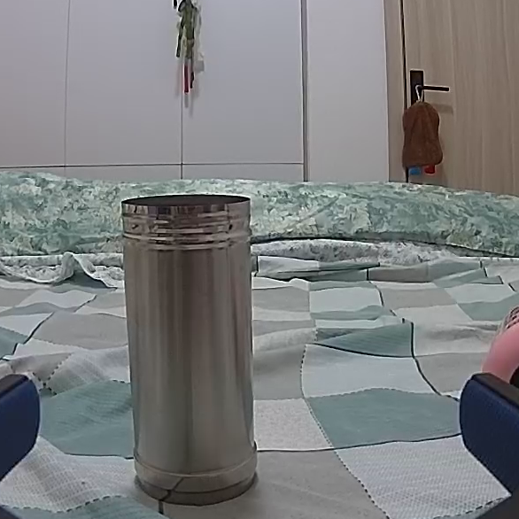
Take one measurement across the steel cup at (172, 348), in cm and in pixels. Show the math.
Actual size: about 6.0 cm
Edges: (128, 350), (251, 347)
Size in the image = sqrt((251 - 128)^2 + (350 - 347)^2) = 123 px
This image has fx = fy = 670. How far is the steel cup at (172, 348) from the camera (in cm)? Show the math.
Depth = focal length * actual size / size in the image = 670 * 6.0 / 123 = 32.7 cm
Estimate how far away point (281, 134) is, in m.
2.360
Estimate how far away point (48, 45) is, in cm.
234.5
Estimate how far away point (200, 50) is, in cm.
235.0
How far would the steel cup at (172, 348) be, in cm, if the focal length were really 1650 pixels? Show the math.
Depth = focal length * actual size / size in the image = 1650 * 6.0 / 123 = 80.5 cm
